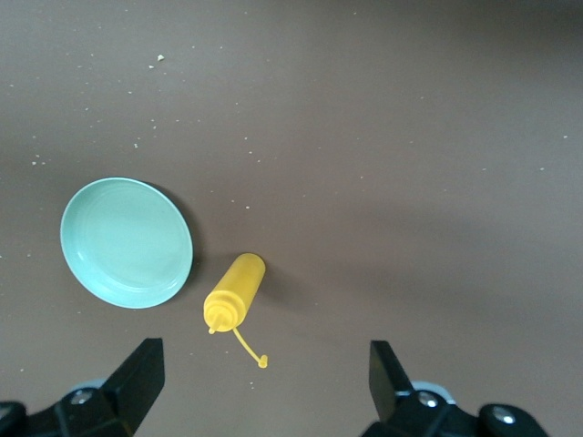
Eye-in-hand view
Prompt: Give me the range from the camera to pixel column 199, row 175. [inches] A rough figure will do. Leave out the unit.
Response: 19

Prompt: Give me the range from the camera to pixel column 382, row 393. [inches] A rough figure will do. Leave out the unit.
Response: 5

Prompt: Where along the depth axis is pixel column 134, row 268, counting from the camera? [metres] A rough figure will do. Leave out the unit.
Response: 0.53

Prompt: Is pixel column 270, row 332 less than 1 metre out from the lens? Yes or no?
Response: yes

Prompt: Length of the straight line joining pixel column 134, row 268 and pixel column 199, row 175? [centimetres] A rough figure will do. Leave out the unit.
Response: 18

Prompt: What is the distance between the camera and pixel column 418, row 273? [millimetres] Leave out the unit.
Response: 501

